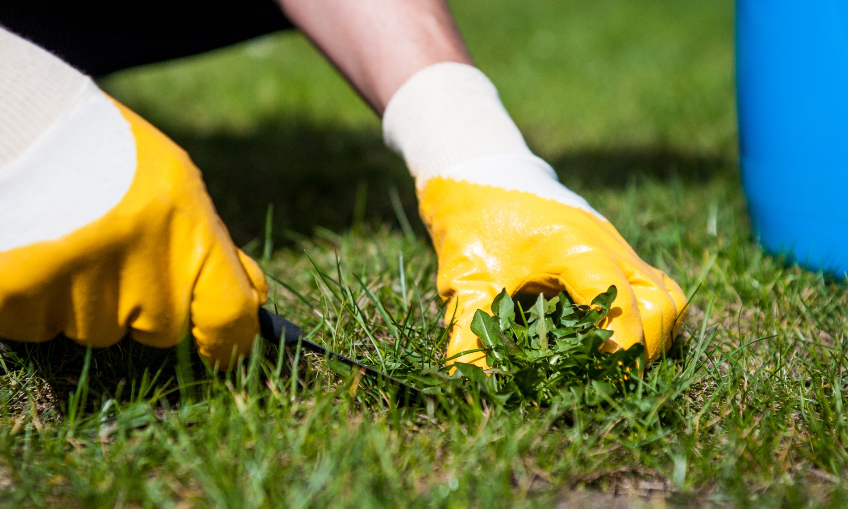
Q1. Could you work out the distance between the black metal tool at column 293, row 333 and the yellow rubber glove at column 513, row 215? Report lengths in mm.
A1. 131 mm.

